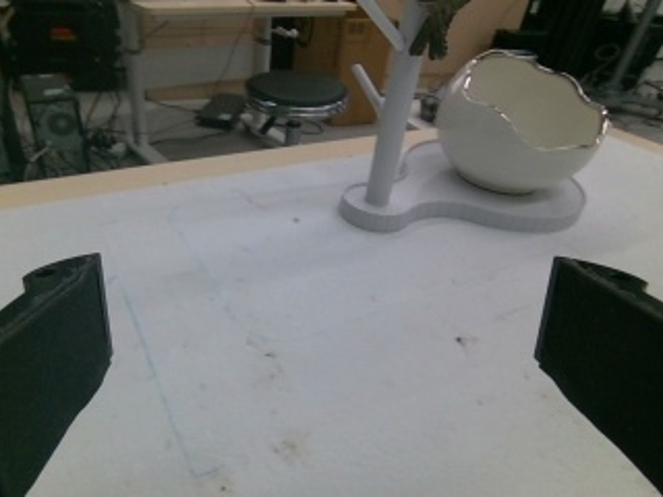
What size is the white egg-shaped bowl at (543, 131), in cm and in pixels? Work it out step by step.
Physical size ≈ 12.7 cm
Edges: (446, 90), (585, 163)
Size in pixels = √((585 − 446)² + (163 − 90)²) = 157 px
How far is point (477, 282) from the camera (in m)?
0.316
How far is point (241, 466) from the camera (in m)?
0.195
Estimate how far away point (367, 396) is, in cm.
23.1
